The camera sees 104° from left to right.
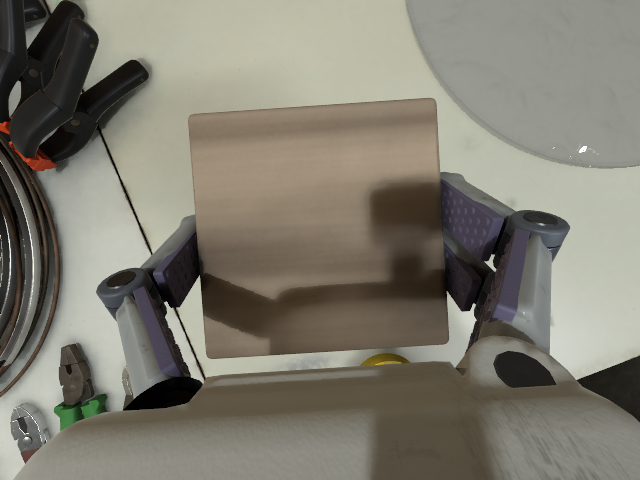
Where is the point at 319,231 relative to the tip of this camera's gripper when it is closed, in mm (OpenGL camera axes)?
(0, -4, 20)

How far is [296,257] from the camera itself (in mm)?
111

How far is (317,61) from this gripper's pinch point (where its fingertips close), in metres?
0.233

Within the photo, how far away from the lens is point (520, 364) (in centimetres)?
4.0

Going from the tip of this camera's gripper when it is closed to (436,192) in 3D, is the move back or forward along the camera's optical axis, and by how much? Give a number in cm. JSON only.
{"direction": "back", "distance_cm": 2.1}

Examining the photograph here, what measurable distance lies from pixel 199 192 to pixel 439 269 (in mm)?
110

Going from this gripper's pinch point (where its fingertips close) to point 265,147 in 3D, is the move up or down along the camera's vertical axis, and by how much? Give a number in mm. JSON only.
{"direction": "up", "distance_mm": 33}

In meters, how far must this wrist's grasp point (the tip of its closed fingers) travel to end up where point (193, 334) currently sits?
0.237

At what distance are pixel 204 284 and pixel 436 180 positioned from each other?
4.38 inches

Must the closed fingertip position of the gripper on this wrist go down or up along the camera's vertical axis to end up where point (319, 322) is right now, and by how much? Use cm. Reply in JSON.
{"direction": "down", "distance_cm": 4.4}

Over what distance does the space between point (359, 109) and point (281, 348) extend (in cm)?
11.0

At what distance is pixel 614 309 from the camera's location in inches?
10.90

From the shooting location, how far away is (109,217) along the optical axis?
0.280m

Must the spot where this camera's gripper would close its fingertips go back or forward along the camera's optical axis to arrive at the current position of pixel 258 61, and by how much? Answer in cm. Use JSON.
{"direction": "forward", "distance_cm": 14.3}

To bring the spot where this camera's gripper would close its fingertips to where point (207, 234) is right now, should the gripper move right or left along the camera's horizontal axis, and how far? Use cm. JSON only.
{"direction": "left", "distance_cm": 4.9}

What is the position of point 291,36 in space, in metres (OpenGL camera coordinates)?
(-0.031, 0.219, -0.272)

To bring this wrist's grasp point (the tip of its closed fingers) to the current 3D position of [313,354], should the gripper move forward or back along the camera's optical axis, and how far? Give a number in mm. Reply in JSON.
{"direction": "forward", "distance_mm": 152}

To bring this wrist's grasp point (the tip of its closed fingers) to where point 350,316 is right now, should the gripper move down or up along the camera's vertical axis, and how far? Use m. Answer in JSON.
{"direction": "down", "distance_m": 0.041}

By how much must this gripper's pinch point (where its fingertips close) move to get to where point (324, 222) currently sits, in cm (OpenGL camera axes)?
(0.2, 0.0, 2.0)

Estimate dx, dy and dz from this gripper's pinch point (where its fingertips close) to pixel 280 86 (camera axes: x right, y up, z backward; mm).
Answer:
(-43, 159, -143)
